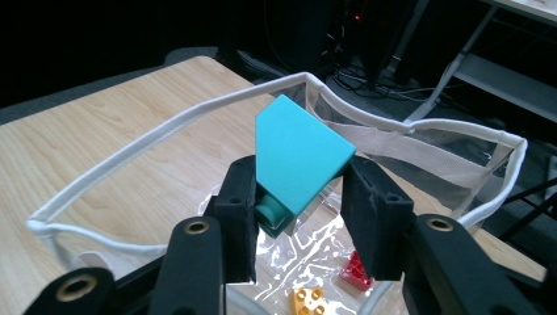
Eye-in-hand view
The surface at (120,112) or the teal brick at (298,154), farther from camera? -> The surface at (120,112) is further.
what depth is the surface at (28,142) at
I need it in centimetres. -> 39.3cm or so.
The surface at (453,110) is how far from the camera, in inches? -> About 73.5in.
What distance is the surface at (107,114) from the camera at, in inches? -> Roughly 17.8in.
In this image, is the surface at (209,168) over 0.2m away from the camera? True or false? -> True
